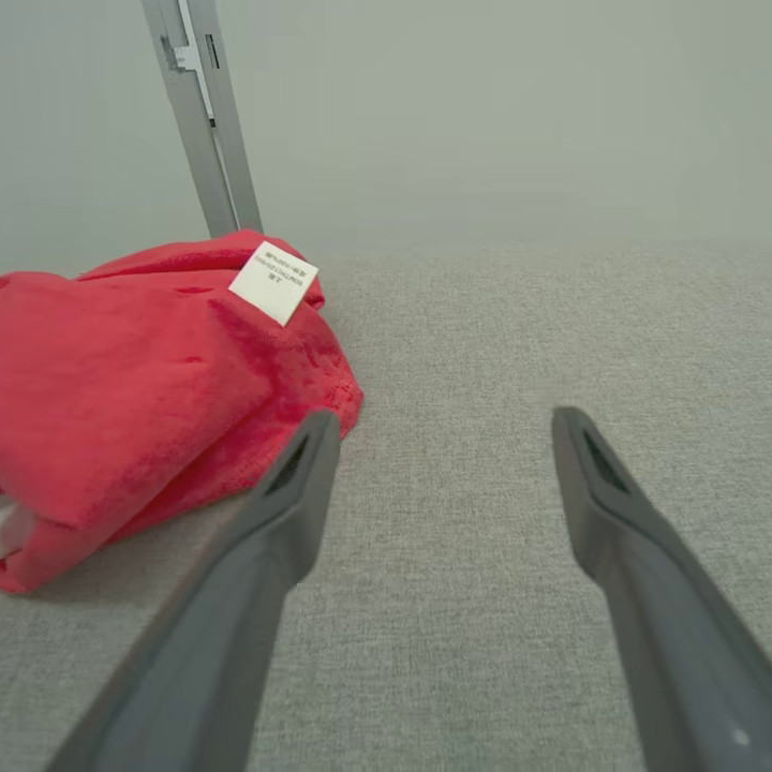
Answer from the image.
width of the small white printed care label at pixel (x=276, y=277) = 26 mm
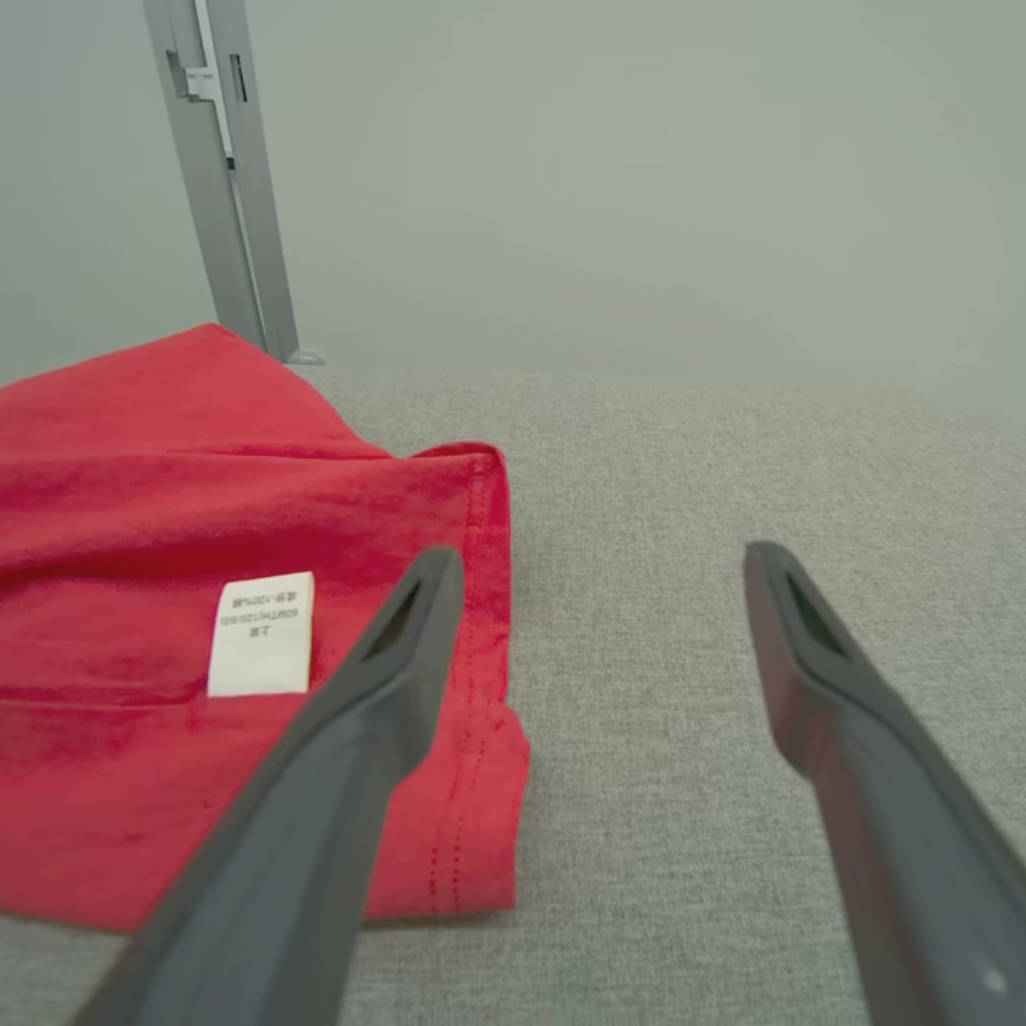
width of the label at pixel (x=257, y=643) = 26 mm
